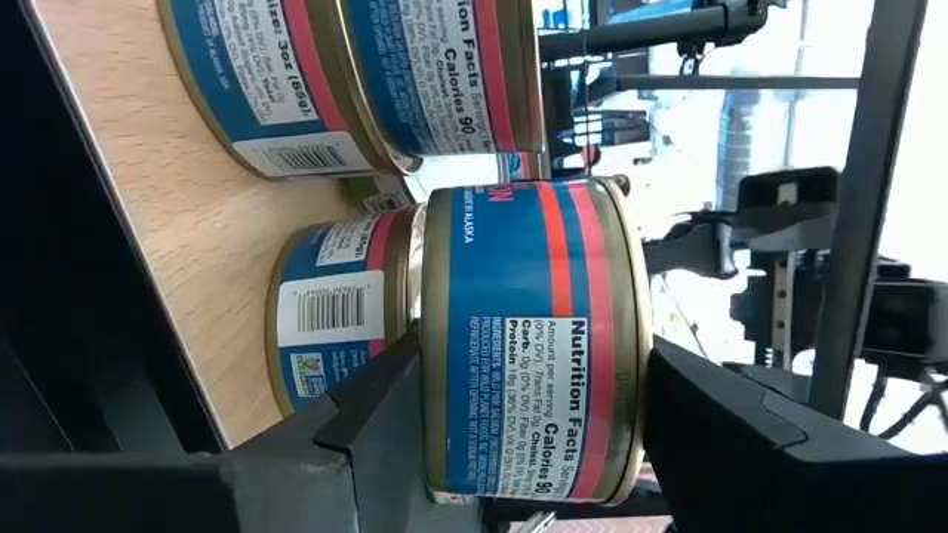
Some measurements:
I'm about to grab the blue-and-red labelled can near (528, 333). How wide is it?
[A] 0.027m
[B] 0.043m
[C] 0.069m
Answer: B
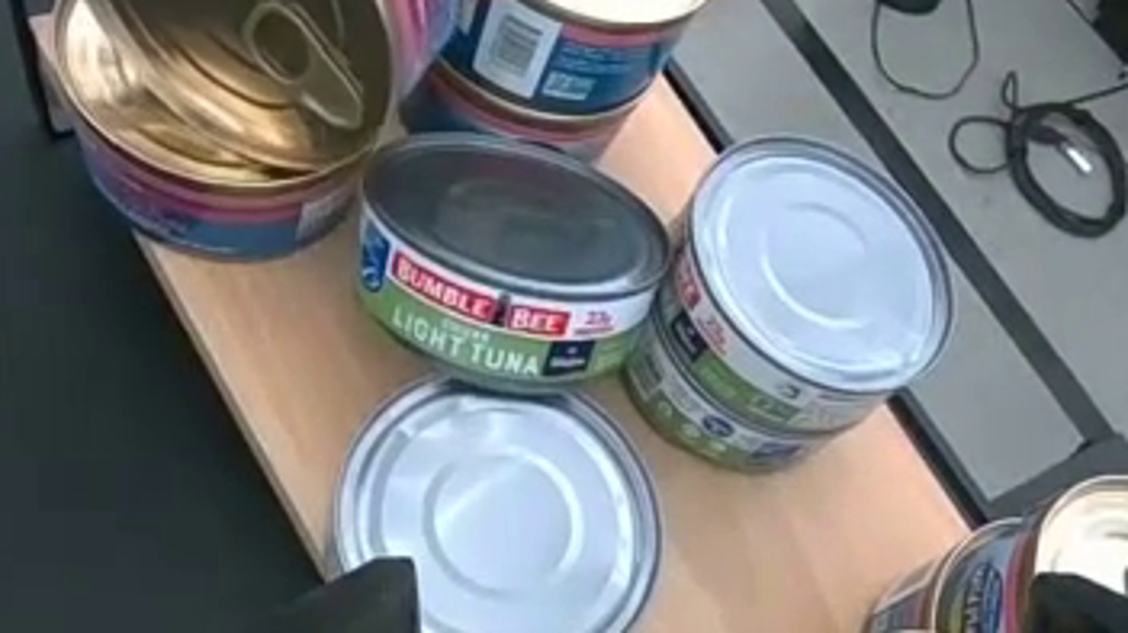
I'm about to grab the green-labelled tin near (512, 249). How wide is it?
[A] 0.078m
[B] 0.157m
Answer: A
